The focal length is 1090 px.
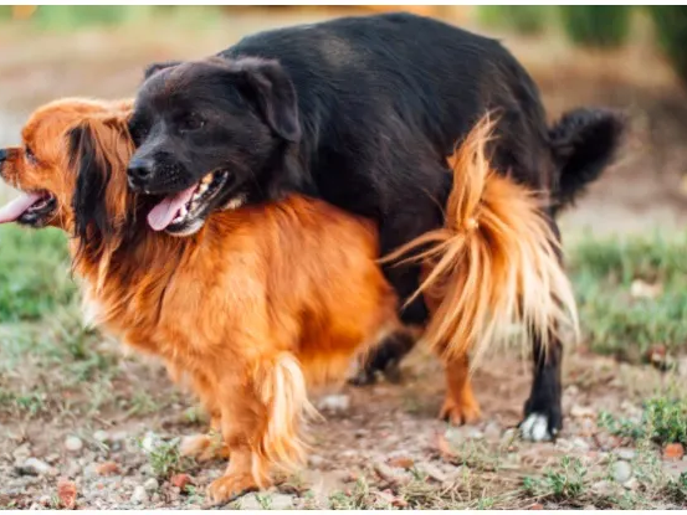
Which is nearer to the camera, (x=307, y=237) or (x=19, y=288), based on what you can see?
(x=307, y=237)

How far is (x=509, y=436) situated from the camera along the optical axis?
4148 mm

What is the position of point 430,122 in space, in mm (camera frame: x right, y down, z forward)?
(308, -480, 3860)

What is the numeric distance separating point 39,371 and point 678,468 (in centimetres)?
249

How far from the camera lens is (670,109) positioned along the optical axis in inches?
371

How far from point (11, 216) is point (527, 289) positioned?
1.82 metres

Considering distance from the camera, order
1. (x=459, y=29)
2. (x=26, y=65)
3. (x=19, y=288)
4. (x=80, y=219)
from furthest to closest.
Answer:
(x=26, y=65) → (x=19, y=288) → (x=459, y=29) → (x=80, y=219)

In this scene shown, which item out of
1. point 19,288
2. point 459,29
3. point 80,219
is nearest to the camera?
point 80,219

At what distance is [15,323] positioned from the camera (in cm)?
482

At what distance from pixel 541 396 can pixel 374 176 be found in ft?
4.00

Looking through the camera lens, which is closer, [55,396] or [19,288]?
[55,396]

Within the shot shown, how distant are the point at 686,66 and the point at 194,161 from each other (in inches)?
289

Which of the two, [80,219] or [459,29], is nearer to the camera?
[80,219]

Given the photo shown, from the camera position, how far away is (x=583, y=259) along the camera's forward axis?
596 centimetres

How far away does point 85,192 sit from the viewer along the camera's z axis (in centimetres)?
343

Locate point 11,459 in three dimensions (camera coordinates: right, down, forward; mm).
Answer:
(-1188, 725, 3857)

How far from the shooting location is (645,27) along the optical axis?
10876mm

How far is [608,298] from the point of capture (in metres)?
5.39

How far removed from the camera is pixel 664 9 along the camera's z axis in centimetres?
912

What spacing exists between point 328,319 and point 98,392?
1082 mm

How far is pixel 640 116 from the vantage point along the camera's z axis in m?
9.29

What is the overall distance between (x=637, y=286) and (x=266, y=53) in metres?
2.76

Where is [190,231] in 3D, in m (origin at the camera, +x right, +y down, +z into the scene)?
(-0.48, -0.08, 3.41)
